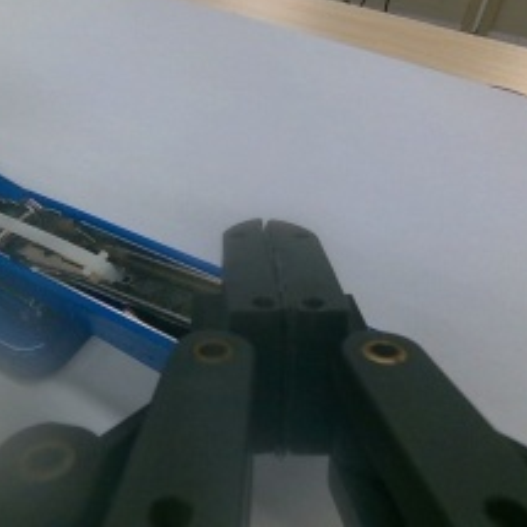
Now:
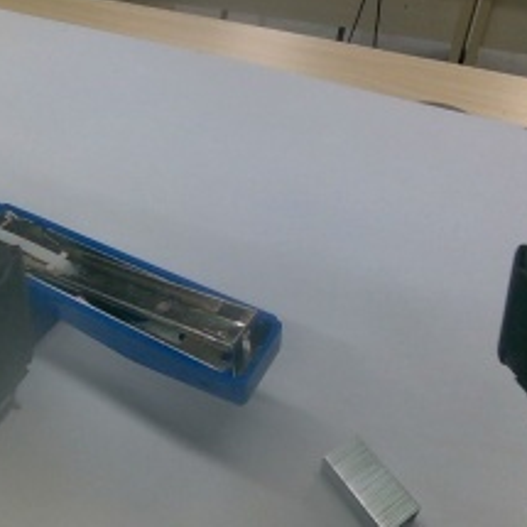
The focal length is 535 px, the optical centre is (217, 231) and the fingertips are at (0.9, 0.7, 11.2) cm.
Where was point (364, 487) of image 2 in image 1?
out of view
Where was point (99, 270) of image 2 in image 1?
[150, 275]
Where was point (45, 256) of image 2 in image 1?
[79, 256]
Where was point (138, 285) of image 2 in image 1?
[201, 294]
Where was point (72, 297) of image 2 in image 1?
[117, 311]
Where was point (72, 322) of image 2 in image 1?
[111, 339]
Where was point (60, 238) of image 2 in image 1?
[96, 233]
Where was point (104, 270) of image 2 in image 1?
[157, 275]
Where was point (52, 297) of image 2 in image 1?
[87, 308]
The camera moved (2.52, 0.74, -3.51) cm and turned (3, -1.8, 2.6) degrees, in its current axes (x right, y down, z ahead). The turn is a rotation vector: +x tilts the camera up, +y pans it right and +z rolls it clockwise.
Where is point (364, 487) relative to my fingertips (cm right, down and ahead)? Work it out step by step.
Same point in image 1: out of view, so can't triangulate
Depth ≈ 14.3 cm
Right of the camera = (x − centre x) × depth / focal length = (364 − 217) × 14.3 / 535 = 3.9 cm
Down from the camera = (y − centre y) × depth / focal length = (487 − 231) × 14.3 / 535 = 6.8 cm
Offset = (right, down, depth) − fingertips = (3.9, 6.8, 14.3) − (0.9, 0.7, 11.2) = (3.0, 6.1, 3.1) cm
Is that point where the fingertips would close? no
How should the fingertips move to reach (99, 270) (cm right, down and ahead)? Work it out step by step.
Same point in image 1: (150, 275)
Lens distortion: small
With the camera's turn undone = (150, 275) rotated by (-3, 1.8, -2.6) degrees = (169, 306)
Shift in x = 169 − 99 = 70 px
Pixels from centre = 169 − 217 = -48 px
Depth = (focal length × move right − pixels from centre × move ahead) / shift = (535 × 2.52 − (-48) × (-3.51)) / 70 = (1348.2 − 168.48) / 70 = 1179.72 / 70 = 16.9 cm
Right of the camera = (x − centre x) × depth / focal length = (99 − 217) × 16.9 / 535 = -3.7 cm
Down from the camera = (y − centre y) × depth / focal length = (270 − 231) × 16.9 / 535 = 1.2 cm
Offset = (right, down, depth) − fingertips = (-3.7, 1.2, 16.9) − (0.9, 0.7, 11.2) = (-4.6, 0.5, 5.7) cm
Is that point where the fingertips would close? no
